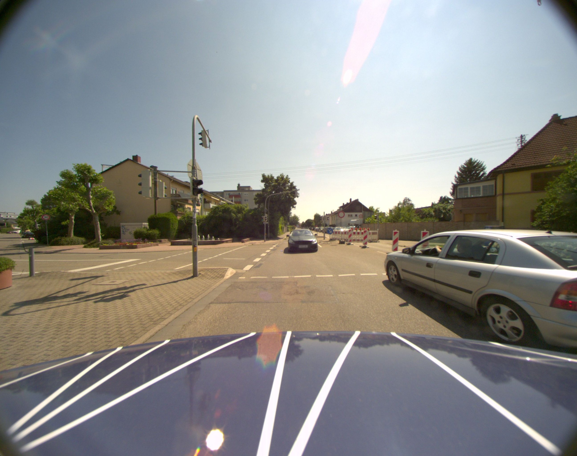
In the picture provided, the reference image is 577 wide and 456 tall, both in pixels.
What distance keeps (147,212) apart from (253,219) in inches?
652

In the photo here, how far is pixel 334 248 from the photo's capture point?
15.1 m

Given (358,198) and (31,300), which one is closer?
(31,300)

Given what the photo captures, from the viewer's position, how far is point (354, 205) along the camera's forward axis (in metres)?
65.5

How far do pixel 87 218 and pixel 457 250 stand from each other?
38942 millimetres

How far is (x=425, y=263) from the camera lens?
4.17 meters

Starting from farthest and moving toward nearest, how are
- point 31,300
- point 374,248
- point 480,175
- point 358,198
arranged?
point 358,198, point 480,175, point 374,248, point 31,300

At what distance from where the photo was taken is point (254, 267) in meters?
8.83

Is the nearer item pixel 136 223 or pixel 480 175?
pixel 136 223

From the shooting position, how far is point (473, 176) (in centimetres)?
4224

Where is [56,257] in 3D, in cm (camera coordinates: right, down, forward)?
(-1609, 189, 1401)

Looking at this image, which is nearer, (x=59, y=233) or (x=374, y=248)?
(x=374, y=248)

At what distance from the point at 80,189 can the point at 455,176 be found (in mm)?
63813

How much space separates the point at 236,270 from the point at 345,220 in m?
61.0

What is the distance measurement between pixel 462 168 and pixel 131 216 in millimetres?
64764

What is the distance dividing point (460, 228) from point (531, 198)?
515 centimetres

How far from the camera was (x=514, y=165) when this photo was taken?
1764 centimetres

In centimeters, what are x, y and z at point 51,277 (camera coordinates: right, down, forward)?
(-842, 168, 716)

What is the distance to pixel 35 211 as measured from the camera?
41487mm

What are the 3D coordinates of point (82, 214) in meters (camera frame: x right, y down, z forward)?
(-27.07, -2.05, 26.41)

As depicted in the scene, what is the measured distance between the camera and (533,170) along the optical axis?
16850 mm

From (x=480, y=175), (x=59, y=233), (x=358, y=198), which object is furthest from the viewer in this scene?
(x=358, y=198)

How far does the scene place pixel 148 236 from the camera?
994 inches
